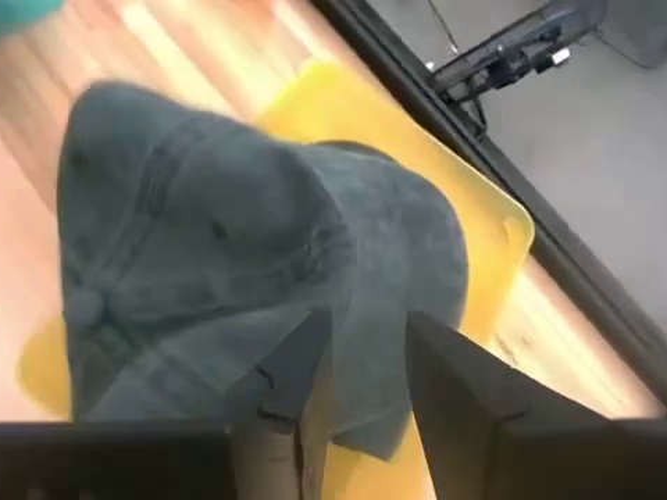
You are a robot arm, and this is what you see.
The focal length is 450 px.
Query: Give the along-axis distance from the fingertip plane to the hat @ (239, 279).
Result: 8.0 cm
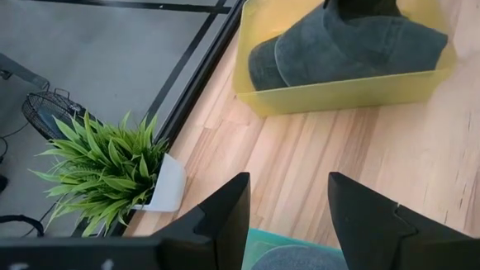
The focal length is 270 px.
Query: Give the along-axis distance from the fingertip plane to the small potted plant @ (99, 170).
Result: 13.8 cm
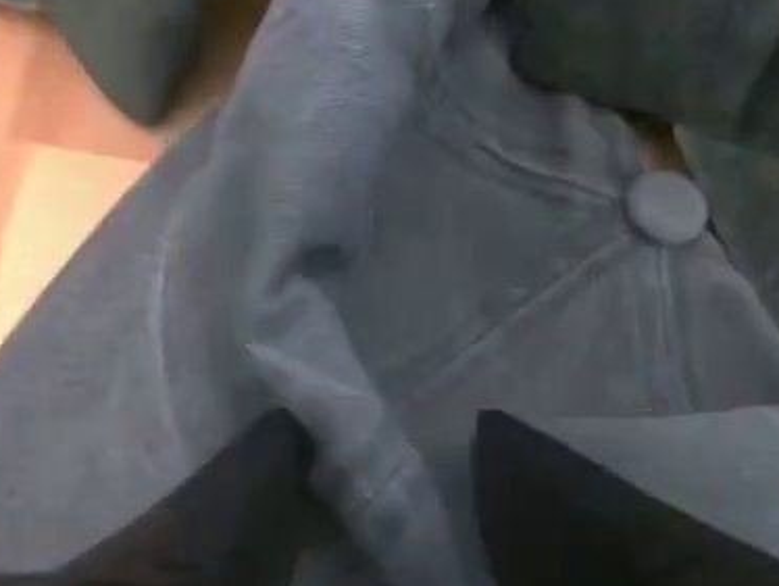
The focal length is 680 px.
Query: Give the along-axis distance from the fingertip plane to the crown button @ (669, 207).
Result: 5.6 cm
